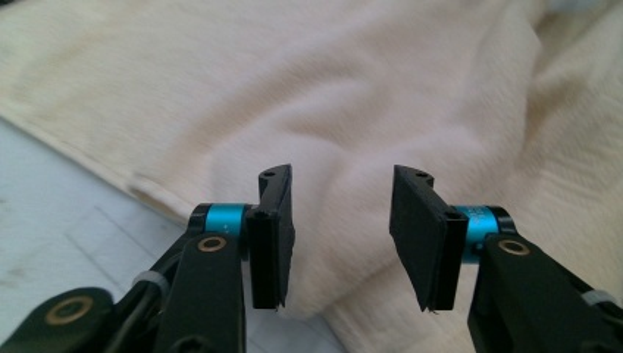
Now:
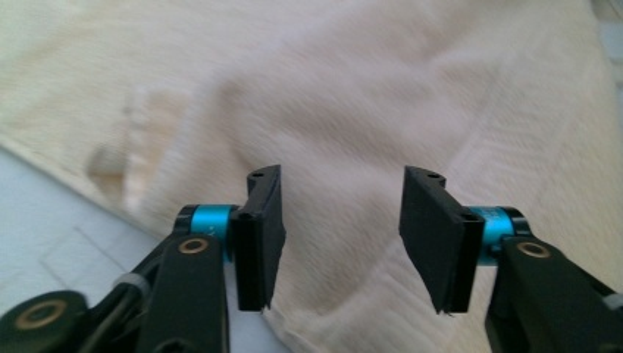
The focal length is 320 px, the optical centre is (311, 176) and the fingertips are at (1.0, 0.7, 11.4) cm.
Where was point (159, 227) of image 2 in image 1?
[171, 209]
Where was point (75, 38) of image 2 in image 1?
[98, 42]
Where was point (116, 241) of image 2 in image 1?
[132, 220]
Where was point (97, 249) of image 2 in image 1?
[116, 225]
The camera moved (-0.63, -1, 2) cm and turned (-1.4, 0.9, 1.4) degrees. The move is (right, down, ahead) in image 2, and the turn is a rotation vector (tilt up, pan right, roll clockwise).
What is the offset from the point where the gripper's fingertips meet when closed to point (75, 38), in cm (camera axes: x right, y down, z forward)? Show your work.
In image 1: (98, 42)
Lens distortion: small
With the camera's turn undone = (98, 42) rotated by (1.4, -0.9, -1.4) degrees = (85, 37)
Disparity in x = 85 − 75 = 10 px
Pixels from centre = 85 − 311 = -226 px
Depth = (focal length × move right − pixels from centre × move ahead) / disparity = (320 × (-0.63) − (-226) × 2) / 10 = (-201.6 − (-452)) / 10 = 250.4 / 10 = 25.0 cm
Right of the camera ≈ -18.7 cm
Down from the camera ≈ -10.9 cm
Offset = (right, down, depth) − fingertips = (-18.7, -10.9, 25.0) − (1.0, 0.7, 11.4) = (-19.7, -11.6, 13.6) cm
Is that point where the fingertips would close? no
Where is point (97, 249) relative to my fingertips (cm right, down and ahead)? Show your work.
In image 1: (116, 225)
Lens distortion: small
With the camera's turn undone = (116, 225) rotated by (1.4, -0.9, -1.4) degrees = (111, 222)
Disparity in y = 222 − 249 = -27 px
Pixels from centre = 222 − 176 = 46 px
Depth = (focal length × move down − pixels from centre × move ahead) / disparity = (320 × (-1) − 46 × 2) / (-27) = (-320 − 92) / (-27) = -412 / (-27) = 15.3 cm
Right of the camera = (x − centre x) × depth / focal length = (97 − 311) × 15.3 / 320 = -10.2 cm
Down from the camera = (y − centre y) × depth / focal length = (249 − 176) × 15.3 / 320 = 3.5 cm
Offset = (right, down, depth) − fingertips = (-10.2, 3.5, 15.3) − (1.0, 0.7, 11.4) = (-11.2, 2.8, 3.9) cm
Is that point where the fingertips would close? no
